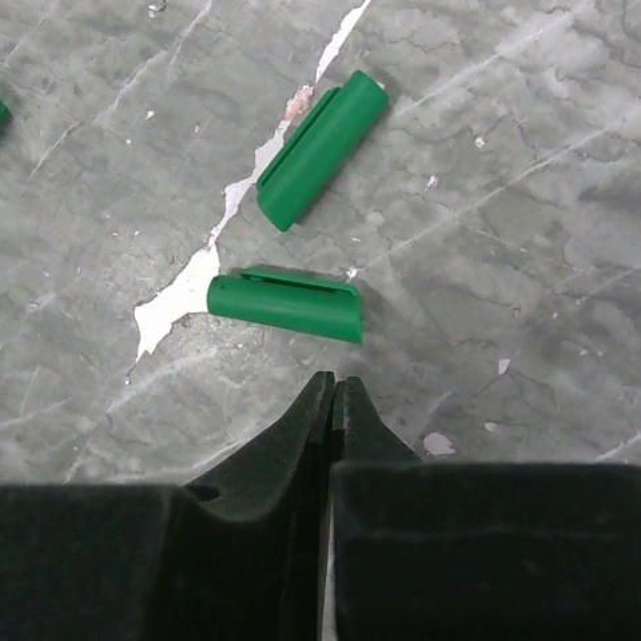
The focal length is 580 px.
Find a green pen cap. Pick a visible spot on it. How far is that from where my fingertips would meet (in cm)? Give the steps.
Where the fingertips would meet: at (337, 390), depth ≈ 14.9 cm
Green pen cap: at (351, 106), depth ≈ 13.9 cm
Ahead = object depth - fingertip depth = 13.9 - 14.9 = -1.0 cm
Right of the fingertips ≈ 0.4 cm
Down from the fingertips ≈ -7.0 cm
Distance = √(ahead² + right² + down²) = √((-1.0)² + 0.4² + (-7.0)²) = 7.1 cm
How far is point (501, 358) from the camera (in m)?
0.156
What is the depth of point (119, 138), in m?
0.155
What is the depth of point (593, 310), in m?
0.151
